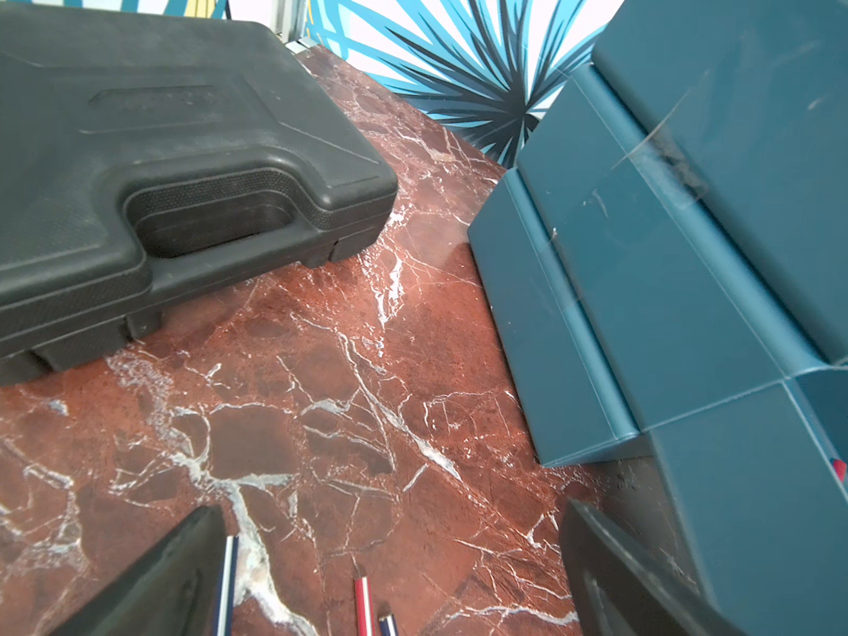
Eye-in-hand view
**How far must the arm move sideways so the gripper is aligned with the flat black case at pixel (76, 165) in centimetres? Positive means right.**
-14.0

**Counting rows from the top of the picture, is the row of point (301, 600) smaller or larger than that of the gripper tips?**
larger

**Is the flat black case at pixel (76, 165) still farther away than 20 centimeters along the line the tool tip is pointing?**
no

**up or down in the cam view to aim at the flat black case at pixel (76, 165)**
up

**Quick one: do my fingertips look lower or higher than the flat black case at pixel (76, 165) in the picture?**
lower

